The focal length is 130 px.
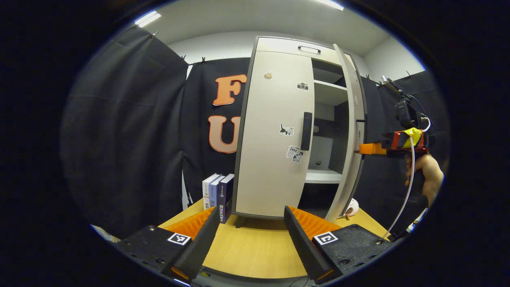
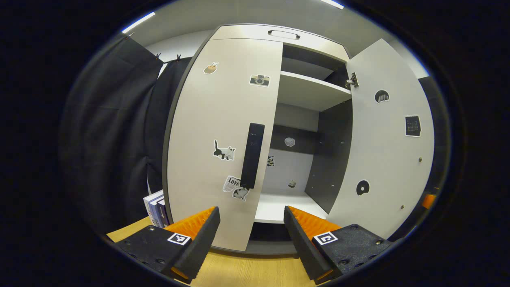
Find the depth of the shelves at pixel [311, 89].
36.0 cm or so.

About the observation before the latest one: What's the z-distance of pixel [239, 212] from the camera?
I'd estimate 48.6 cm.

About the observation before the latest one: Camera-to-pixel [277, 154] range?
Looks like 46.3 cm.

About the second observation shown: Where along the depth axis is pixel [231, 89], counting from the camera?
Roughly 28.7 cm from the viewpoint.

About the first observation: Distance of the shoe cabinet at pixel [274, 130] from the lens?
45.9 cm, roughly.

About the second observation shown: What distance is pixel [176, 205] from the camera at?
Maybe 29.0 cm.

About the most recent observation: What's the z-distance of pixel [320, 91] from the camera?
It's 35.3 cm away.

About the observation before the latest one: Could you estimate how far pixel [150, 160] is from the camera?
Pixel [150, 160] sits about 70.5 cm away.

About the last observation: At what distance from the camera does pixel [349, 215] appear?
Roughly 21.8 cm from the viewpoint.

